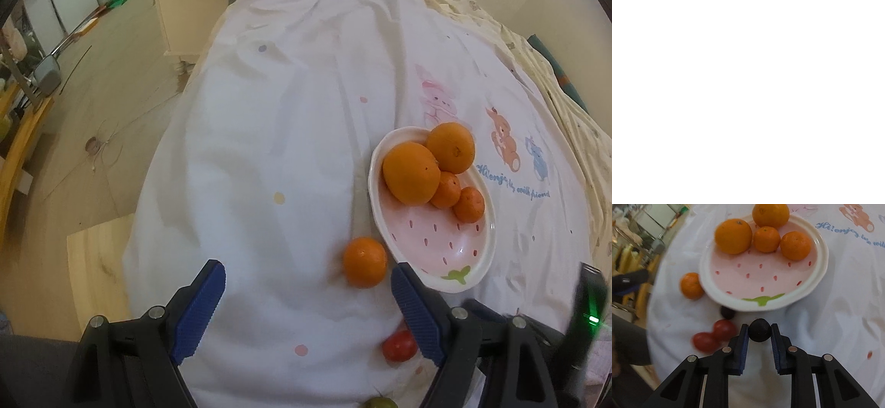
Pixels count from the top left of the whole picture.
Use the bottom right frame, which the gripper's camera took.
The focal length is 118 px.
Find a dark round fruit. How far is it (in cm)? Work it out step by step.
Location: (760, 331)
Endpoints: (751, 339), (768, 322)
Size in pixels = sqrt((768 - 751)^2 + (339 - 322)^2) = 24 px
True size: about 2.5 cm
Distance from the camera = focal length * true size / size in pixels = 118 * 2.5 / 24 = 12.3 cm
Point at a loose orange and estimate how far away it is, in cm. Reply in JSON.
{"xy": [691, 285], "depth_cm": 15.5}
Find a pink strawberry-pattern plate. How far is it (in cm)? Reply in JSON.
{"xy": [802, 293], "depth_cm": 12.2}
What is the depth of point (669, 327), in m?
0.162
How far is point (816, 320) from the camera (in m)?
0.126
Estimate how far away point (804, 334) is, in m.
0.125
